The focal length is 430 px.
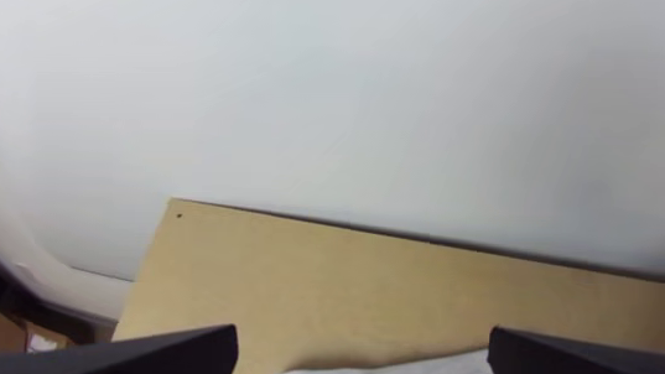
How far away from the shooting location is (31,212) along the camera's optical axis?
0.715m

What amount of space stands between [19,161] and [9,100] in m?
0.152

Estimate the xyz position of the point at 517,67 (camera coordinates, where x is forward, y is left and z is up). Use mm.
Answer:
(352, -164, 112)

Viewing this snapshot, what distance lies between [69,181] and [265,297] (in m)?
0.393

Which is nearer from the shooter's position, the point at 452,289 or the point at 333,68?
the point at 333,68

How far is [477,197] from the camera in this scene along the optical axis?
0.495 meters

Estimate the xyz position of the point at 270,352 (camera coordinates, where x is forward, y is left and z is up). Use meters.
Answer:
(0.444, 0.070, -0.180)

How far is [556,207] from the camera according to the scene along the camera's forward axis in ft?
1.589

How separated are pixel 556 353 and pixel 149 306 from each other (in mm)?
494

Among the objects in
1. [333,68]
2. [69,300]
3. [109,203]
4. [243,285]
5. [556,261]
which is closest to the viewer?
[333,68]

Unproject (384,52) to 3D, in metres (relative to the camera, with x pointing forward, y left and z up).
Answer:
(0.367, -0.045, 0.120)

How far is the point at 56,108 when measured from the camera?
477mm

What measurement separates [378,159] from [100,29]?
1.104ft

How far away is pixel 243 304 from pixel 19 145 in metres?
0.459

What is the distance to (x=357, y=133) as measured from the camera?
0.447 metres

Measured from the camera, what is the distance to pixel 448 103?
399 millimetres

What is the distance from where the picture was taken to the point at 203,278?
1.638 feet

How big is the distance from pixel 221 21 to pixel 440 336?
1.336 feet

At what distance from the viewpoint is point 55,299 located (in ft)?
3.866

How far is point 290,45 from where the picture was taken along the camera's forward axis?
375 millimetres

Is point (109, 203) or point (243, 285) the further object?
point (109, 203)

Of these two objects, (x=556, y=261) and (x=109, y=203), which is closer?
(x=556, y=261)

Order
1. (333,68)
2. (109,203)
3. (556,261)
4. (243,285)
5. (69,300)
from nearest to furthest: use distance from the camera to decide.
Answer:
(333,68), (243,285), (556,261), (109,203), (69,300)
